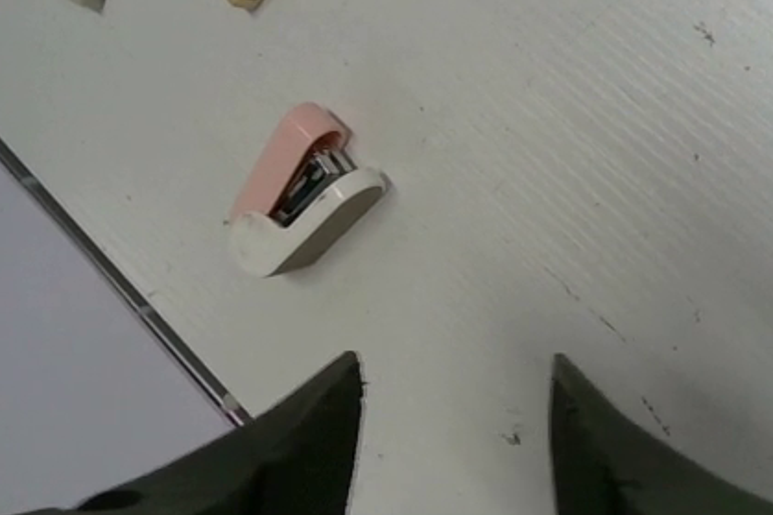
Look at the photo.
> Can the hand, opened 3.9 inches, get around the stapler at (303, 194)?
Yes
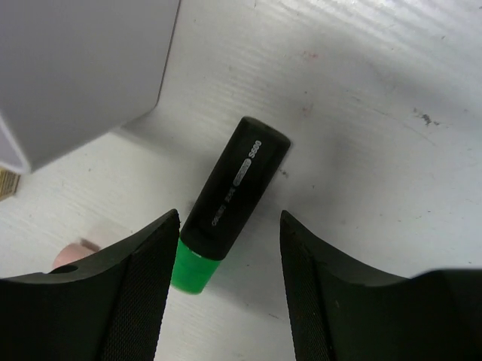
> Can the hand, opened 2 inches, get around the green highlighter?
Yes
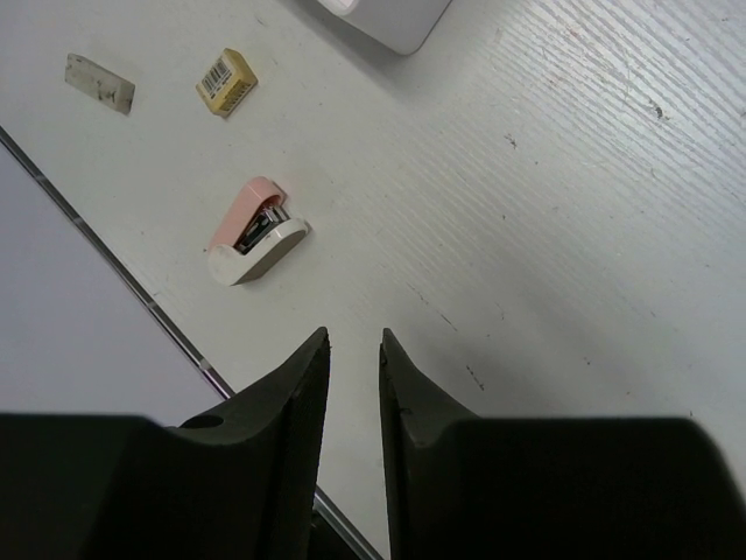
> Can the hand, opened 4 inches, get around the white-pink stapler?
Yes
